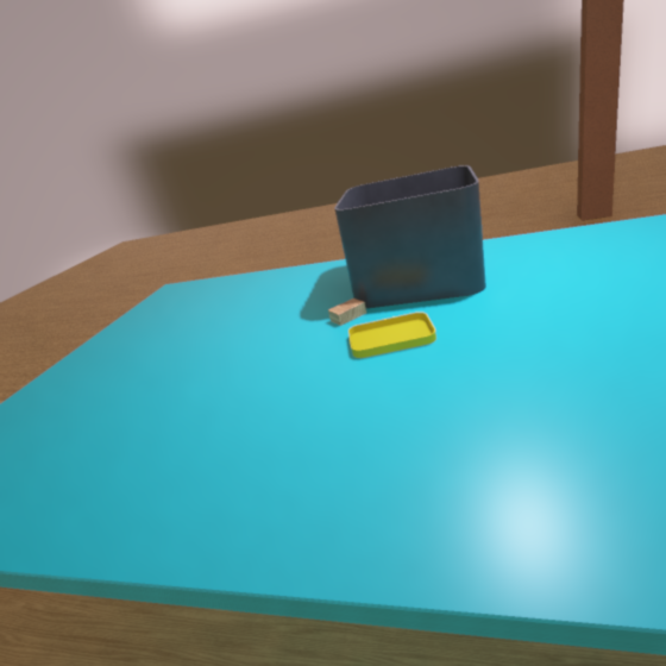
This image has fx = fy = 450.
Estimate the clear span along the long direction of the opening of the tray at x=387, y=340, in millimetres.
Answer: 140
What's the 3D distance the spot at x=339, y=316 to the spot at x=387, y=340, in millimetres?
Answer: 128
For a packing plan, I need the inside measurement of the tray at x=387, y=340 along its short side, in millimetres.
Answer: 94
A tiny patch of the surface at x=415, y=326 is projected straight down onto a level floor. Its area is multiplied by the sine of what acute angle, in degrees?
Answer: 89
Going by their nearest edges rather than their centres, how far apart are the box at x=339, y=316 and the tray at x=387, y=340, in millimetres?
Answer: 51
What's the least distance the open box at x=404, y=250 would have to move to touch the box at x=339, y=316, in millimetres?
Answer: 9
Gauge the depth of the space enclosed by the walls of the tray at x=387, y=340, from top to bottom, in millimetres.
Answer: 14
